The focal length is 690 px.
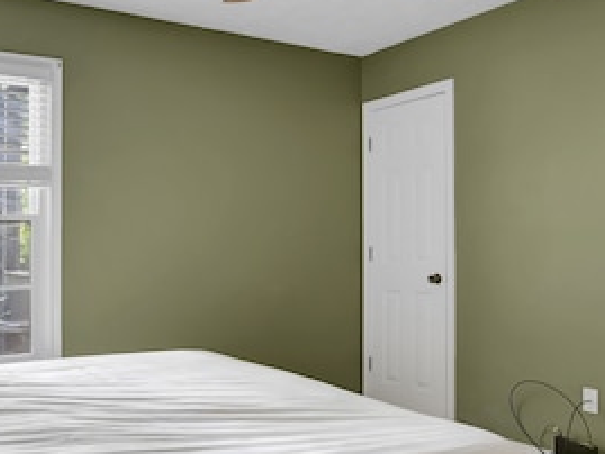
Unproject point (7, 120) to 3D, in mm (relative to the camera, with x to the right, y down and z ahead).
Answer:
(-1590, -576, 3534)

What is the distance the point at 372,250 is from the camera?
16.1 feet

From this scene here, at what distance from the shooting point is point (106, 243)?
12.4ft

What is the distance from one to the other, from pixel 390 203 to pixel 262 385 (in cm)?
271

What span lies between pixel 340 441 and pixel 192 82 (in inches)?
118

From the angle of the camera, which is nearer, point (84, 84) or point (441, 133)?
point (84, 84)

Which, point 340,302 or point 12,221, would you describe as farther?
point 340,302

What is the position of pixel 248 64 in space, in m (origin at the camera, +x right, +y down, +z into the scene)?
(-0.37, -1.05, 4.47)

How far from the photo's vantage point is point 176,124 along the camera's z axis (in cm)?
412

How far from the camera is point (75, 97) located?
371cm

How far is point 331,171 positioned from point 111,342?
1.96 m

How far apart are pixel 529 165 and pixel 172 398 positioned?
8.91ft

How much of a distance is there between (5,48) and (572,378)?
346cm

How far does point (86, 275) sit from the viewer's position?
371cm

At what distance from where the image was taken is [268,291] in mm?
4511

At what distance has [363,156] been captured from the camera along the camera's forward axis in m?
4.99

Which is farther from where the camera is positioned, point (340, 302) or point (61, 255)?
point (340, 302)

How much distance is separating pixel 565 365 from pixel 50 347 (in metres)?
2.75

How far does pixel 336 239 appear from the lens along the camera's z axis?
486 centimetres

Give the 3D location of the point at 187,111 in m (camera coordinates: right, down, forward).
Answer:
(-0.71, -0.70, 4.16)

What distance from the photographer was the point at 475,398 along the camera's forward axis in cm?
425
